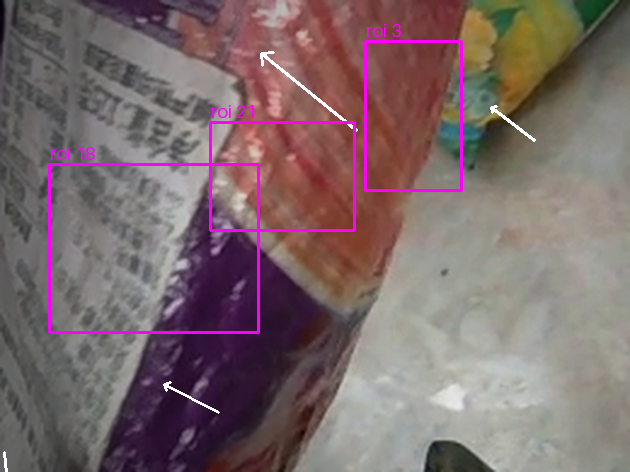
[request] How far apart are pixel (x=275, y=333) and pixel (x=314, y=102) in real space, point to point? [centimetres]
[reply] 2 centimetres
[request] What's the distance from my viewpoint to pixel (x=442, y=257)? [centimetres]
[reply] 34 centimetres
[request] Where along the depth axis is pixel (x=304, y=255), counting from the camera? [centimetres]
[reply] 8 centimetres
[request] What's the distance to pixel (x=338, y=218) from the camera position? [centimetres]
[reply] 9 centimetres
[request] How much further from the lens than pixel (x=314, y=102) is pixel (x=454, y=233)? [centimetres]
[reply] 26 centimetres
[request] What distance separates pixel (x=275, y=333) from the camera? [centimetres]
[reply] 9 centimetres
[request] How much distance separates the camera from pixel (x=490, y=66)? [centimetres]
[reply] 33 centimetres
